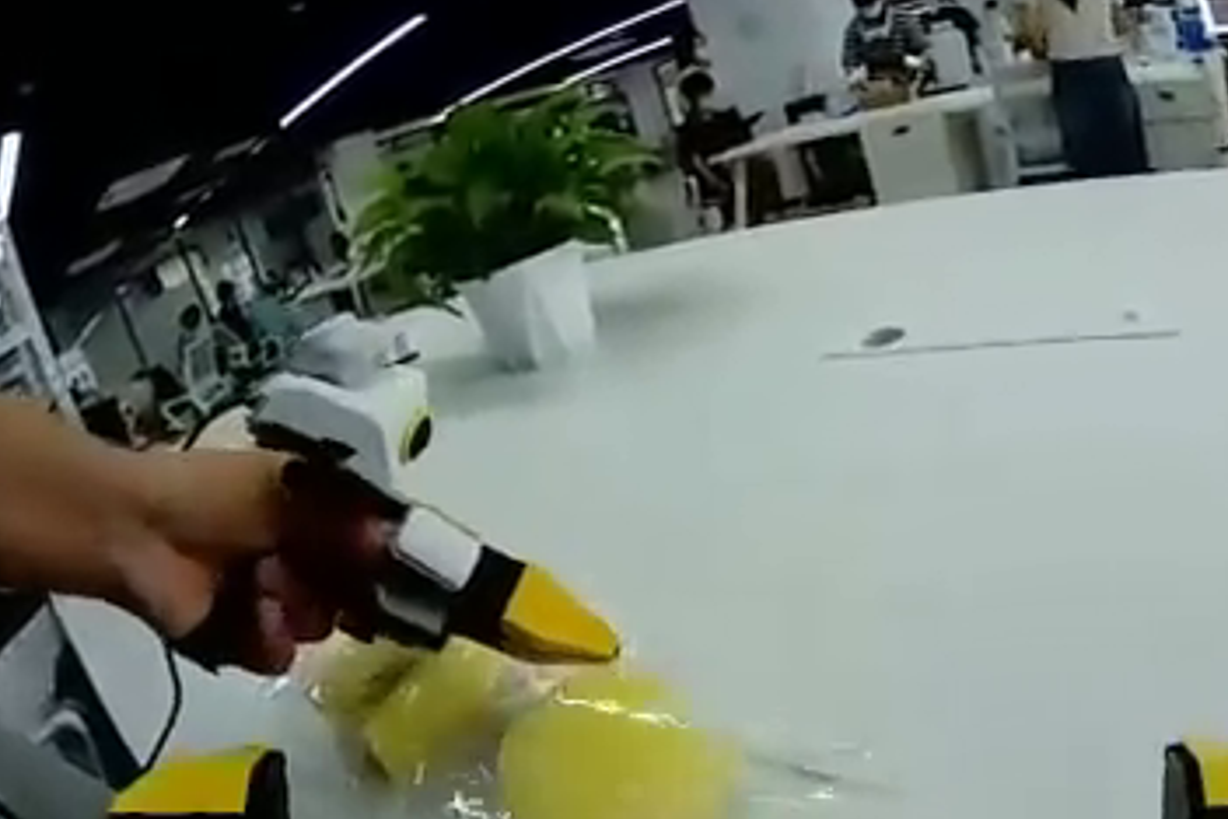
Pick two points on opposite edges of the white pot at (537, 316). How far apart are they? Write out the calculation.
Actual span ≈ 13.8 cm
Opposite edges: (487, 334), (590, 292)
Span in the image = √((590 - 487)² + (334 - 292)²) = 111 px
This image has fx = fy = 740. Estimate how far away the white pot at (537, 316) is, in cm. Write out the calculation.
Depth = focal length · actual span / span in the image = 740 · 13.8 / 111 = 92.0 cm
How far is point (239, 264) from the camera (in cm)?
512.1
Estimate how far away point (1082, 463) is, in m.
0.372
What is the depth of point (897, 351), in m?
0.587
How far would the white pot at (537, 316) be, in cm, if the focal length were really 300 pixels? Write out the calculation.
Depth = focal length · actual span / span in the image = 300 · 13.8 / 111 = 37.3 cm
